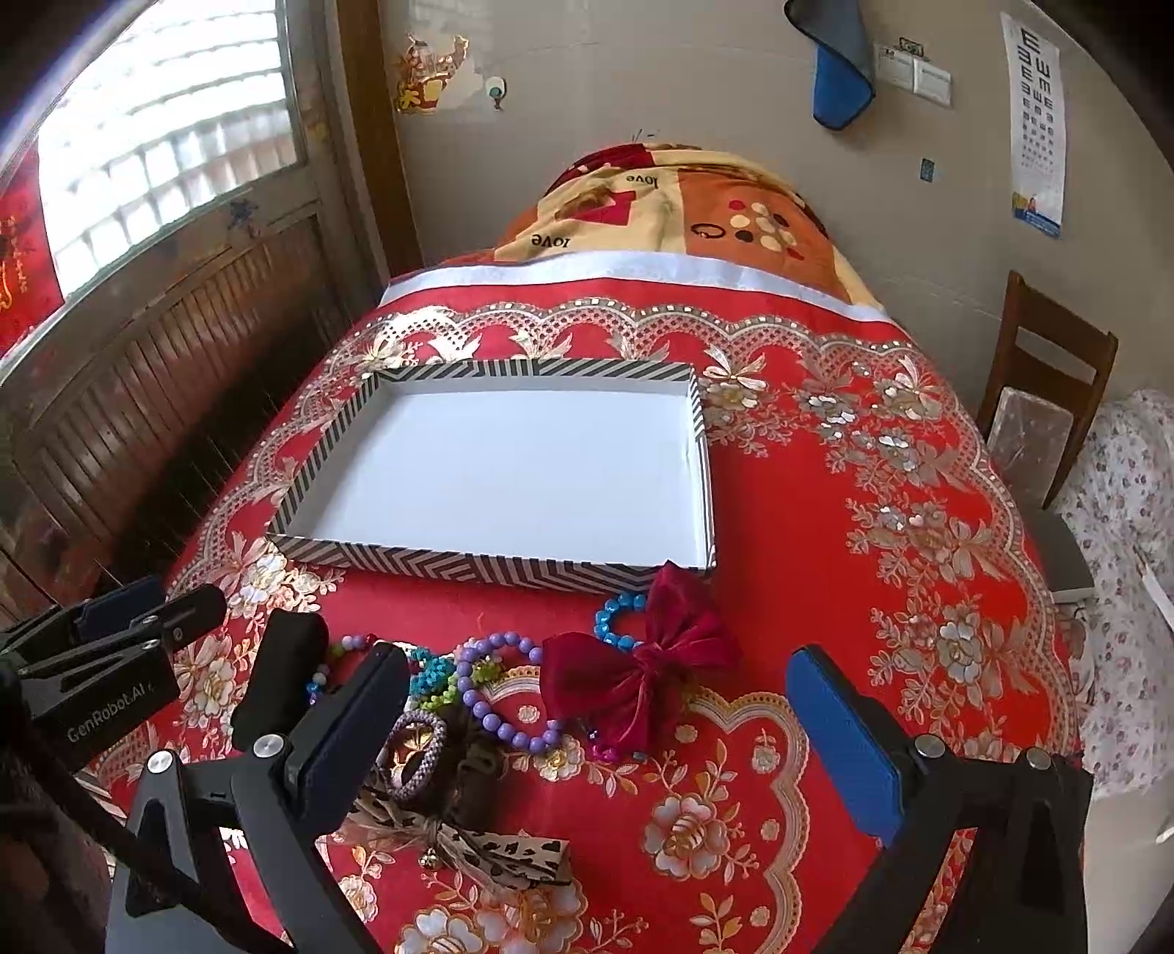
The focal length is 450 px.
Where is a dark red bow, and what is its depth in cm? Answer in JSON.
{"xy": [625, 693], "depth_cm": 22.0}
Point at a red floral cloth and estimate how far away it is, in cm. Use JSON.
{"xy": [870, 534], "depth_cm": 30.3}
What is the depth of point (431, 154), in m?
0.626
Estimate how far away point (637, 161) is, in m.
0.590
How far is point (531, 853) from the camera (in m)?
0.167
